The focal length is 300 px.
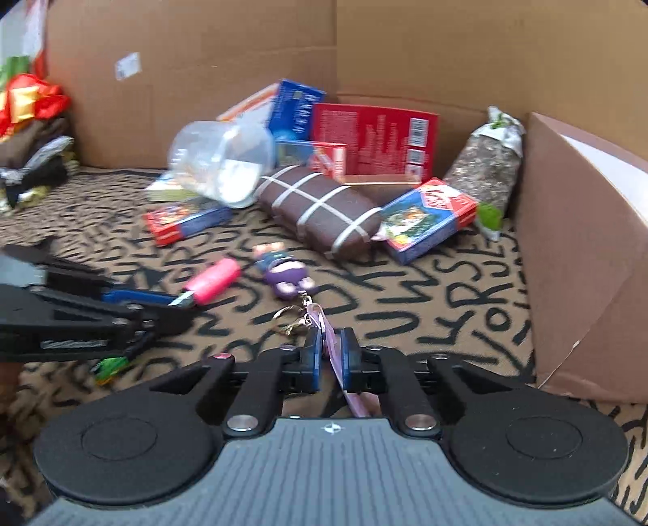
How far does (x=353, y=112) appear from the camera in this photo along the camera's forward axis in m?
0.30

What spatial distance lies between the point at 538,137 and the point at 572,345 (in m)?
0.20

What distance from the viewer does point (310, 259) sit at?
0.827 ft

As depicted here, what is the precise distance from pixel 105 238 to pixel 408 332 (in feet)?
1.21

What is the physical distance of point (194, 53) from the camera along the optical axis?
337 mm

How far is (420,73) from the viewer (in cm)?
28.1

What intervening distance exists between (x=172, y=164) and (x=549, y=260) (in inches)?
14.34

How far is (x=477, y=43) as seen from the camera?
0.23 meters

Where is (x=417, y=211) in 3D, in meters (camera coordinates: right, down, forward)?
(0.076, -0.047, 0.263)

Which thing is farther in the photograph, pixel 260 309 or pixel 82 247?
pixel 82 247

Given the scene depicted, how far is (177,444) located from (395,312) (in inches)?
6.88

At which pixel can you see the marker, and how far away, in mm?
(213, 281), 212 mm

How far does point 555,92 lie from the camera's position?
0.23m

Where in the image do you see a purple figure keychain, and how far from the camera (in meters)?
(283, 271), 0.210 meters

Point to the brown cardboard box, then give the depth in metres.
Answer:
(574, 251), 0.134 metres

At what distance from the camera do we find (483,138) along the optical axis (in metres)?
0.26

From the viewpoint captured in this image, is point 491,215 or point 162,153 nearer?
point 491,215

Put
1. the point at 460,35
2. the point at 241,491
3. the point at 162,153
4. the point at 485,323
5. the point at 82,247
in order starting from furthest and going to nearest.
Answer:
1. the point at 162,153
2. the point at 82,247
3. the point at 460,35
4. the point at 485,323
5. the point at 241,491

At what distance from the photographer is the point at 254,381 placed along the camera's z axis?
74 mm

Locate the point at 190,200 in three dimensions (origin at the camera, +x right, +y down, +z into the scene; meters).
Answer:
(-0.171, -0.076, 0.330)
